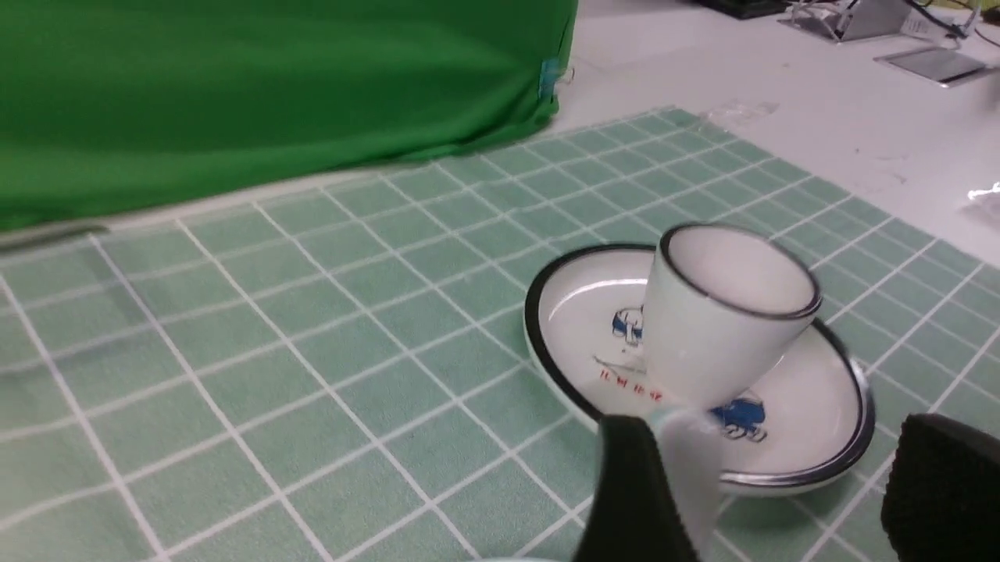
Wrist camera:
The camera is 25.1 cm above the tabletop.
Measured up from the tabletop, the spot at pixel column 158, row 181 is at 1.9 cm.
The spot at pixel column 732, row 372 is 4.6 cm above the tabletop.
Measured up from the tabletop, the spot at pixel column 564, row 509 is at 0.0 cm.
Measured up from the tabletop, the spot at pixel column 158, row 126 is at 5.1 cm.
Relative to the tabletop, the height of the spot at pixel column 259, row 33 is 10.2 cm.
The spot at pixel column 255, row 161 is 1.8 cm above the tabletop.
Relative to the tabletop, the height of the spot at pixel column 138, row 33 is 10.6 cm.
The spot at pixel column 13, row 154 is 4.9 cm above the tabletop.
